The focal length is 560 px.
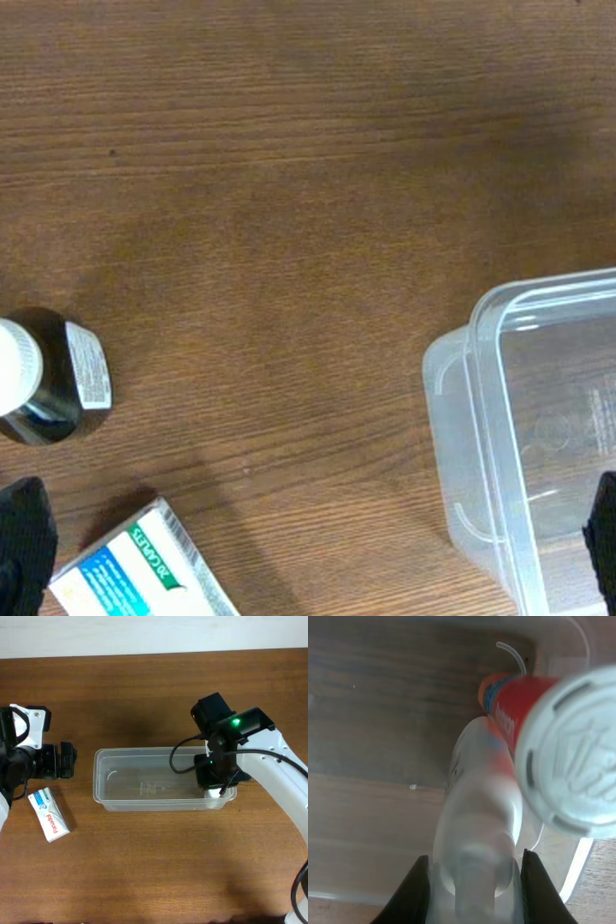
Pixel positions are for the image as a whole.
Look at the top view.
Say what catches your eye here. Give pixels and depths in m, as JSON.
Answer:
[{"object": "white cap", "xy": [2, 377], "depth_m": 0.162}]

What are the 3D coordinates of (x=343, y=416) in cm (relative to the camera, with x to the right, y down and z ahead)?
(1.8, 5.4, 27.8)

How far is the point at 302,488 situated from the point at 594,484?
0.155 m

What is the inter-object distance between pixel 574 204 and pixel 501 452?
191mm

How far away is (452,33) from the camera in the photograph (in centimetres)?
32.5

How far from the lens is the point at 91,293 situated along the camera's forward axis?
0.902 feet

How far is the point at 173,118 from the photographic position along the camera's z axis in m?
0.296

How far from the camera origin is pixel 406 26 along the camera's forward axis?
322 mm

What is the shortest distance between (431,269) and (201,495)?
164 mm

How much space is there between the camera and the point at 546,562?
0.909 feet

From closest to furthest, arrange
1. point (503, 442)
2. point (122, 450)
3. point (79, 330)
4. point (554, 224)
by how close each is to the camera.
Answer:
point (503, 442) < point (79, 330) < point (122, 450) < point (554, 224)

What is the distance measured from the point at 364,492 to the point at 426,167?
17.7 centimetres

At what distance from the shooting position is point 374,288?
29.2 centimetres

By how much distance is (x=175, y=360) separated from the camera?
0.274 meters

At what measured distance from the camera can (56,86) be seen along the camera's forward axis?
0.291 meters

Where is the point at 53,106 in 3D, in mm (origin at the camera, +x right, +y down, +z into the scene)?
(-130, -104, 289)

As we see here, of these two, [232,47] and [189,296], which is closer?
[189,296]

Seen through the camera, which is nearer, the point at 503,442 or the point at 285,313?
the point at 503,442
